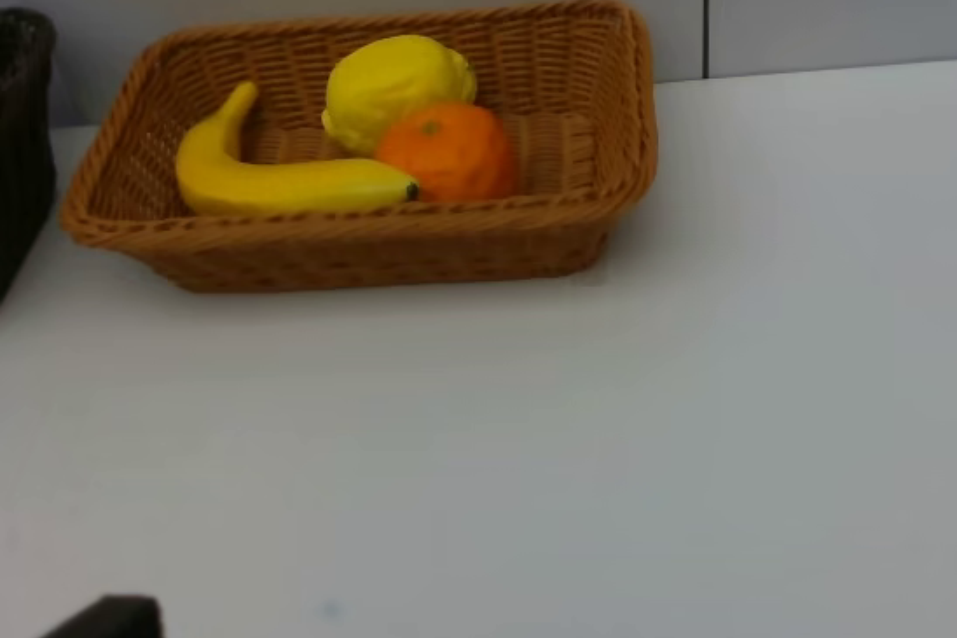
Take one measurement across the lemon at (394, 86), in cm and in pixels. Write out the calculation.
True span ≈ 8.4 cm
Edge pixels: (324, 123), (459, 53)
Apparent span = sqrt((459 - 324)^2 + (123 - 53)^2) = 152 px
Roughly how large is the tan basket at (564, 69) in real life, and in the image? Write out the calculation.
True span ≈ 29.7 cm
Edge pixels: (77, 174), (655, 131)
Apparent span = sqrt((655 - 77)^2 + (174 - 131)^2) = 580 px
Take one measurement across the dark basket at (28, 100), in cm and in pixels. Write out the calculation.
True span ≈ 13.9 cm
Edge pixels: (27, 11), (27, 252)
Apparent span = 252 - 11 = 241 px
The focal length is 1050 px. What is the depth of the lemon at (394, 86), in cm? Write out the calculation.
Distance from the camera = focal length * true span / apparent span = 1050 * 8.4 / 152 = 58.0 cm
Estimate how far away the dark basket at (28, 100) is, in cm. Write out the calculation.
Distance from the camera = focal length * true span / apparent span = 1050 * 13.9 / 241 = 60.6 cm
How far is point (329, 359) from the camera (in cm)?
54.0
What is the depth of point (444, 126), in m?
0.540
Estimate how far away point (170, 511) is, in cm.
48.3
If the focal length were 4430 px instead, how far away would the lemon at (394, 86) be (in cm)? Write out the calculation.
Distance from the camera = focal length * true span / apparent span = 4430 * 8.4 / 152 = 244.8 cm
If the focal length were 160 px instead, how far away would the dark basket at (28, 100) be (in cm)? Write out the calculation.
Distance from the camera = focal length * true span / apparent span = 160 * 13.9 / 241 = 9.2 cm
